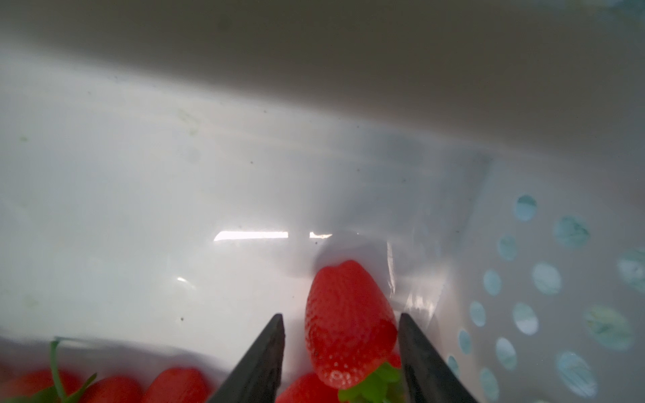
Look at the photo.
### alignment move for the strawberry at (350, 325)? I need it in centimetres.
Move the gripper 0.6 centimetres to the right and 1.1 centimetres up.

